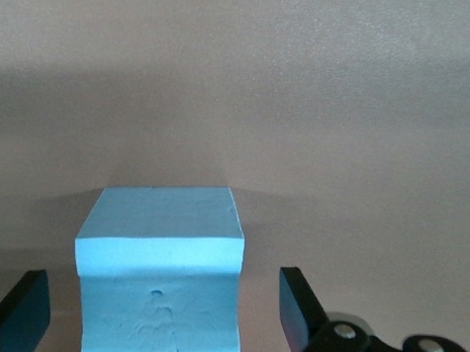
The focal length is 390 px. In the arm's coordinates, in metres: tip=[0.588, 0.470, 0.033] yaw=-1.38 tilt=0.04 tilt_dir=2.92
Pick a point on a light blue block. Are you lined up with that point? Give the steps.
Light blue block: pixel (160, 250)
Where the gripper would land: (164, 275)
Offset right in the picture: about 0.002 m
Offset up in the picture: about 0.024 m
Picture right, in the arm's axes = (cos(yaw), sin(yaw)) = (cos(-1.38), sin(-1.38)) = (0.190, -0.982)
Picture up, in the arm's axes = (-sin(yaw), cos(yaw)) = (0.982, 0.190)
Move = offset right * picture right + offset up * picture up = 0.002 * (0.190, -0.982) + 0.024 * (0.982, 0.190) = (0.024, 0.003) m
Target = tip + move = (0.588, 0.470) + (0.024, 0.003) = (0.612, 0.473) m
Length of the move = sqrt(0.024^2 + 0.003^2) = 0.024 m
Lined up (within 0.02 m)? 0.024 >= 0.02, so no
